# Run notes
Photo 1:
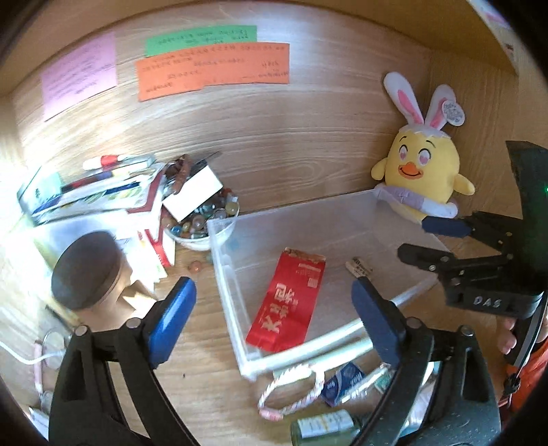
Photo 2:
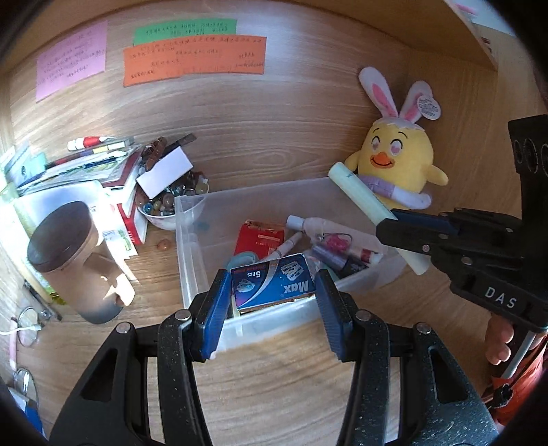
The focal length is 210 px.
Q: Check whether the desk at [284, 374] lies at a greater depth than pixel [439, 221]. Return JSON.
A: {"estimate": true}
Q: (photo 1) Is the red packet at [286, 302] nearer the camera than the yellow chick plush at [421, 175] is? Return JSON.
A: {"estimate": true}
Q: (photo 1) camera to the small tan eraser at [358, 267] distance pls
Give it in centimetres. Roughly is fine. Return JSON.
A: {"estimate_cm": 26}
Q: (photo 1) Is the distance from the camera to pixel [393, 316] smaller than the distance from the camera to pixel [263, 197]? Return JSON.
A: {"estimate": true}
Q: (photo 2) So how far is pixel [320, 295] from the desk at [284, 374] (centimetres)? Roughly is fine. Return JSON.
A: {"estimate_cm": 12}
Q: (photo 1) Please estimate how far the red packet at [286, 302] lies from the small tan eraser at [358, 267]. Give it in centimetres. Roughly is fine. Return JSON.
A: {"estimate_cm": 11}
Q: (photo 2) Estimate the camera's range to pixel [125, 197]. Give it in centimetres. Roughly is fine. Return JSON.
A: {"estimate_cm": 20}
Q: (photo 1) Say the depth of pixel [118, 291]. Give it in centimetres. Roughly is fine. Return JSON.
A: {"estimate_cm": 13}
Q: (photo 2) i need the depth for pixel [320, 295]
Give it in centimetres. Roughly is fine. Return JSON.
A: {"estimate_cm": 11}
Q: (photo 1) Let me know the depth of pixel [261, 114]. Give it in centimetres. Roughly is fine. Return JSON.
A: {"estimate_cm": 27}
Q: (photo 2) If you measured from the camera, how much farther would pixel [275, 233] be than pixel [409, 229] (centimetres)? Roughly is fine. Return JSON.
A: {"estimate_cm": 14}
